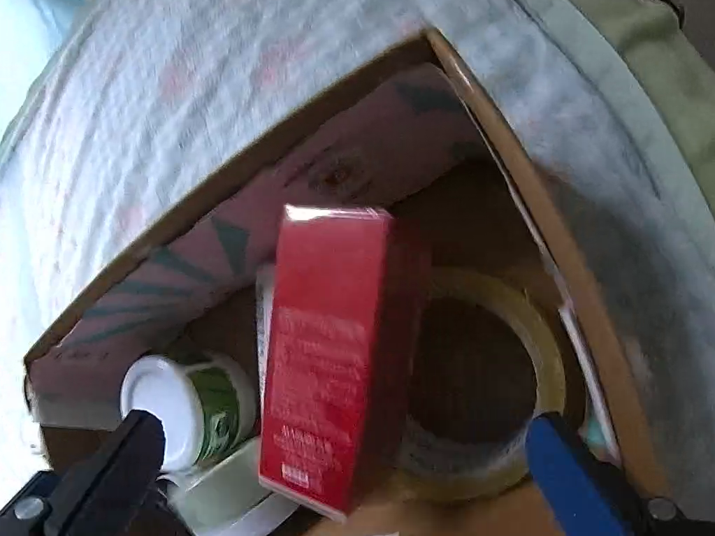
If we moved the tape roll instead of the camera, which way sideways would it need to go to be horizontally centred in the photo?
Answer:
Left.
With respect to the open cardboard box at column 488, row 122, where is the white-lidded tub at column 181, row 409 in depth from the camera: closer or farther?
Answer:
Farther.
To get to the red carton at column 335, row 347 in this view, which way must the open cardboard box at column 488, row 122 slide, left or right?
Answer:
Left.
